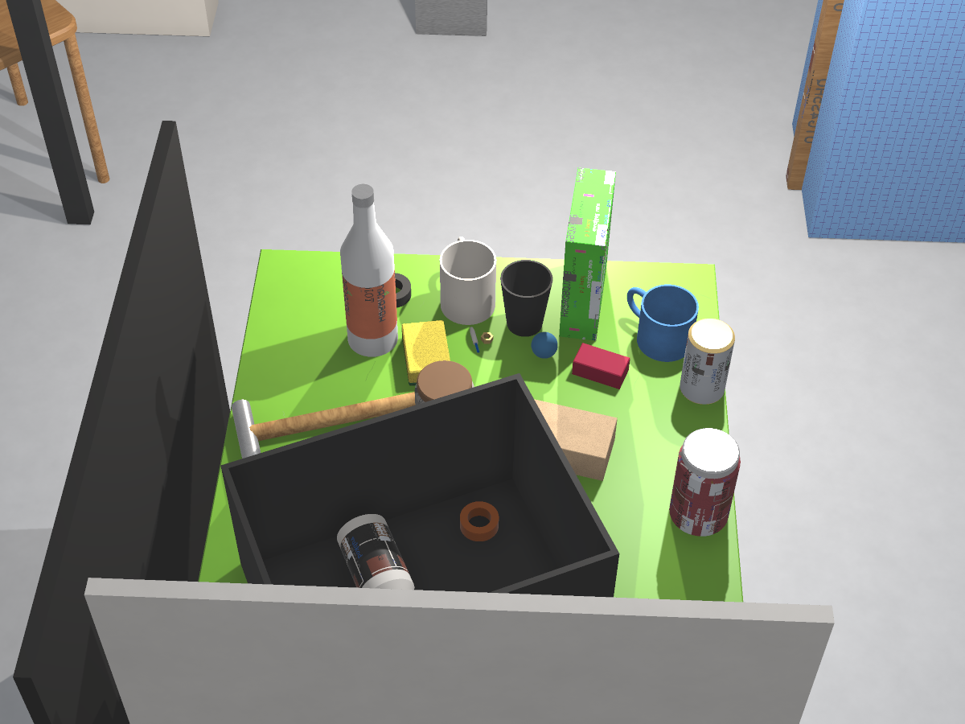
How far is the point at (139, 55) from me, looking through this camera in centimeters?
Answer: 398 centimetres
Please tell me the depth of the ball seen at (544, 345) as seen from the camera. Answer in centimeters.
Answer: 225 centimetres
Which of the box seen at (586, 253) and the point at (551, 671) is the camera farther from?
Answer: the box seen at (586, 253)
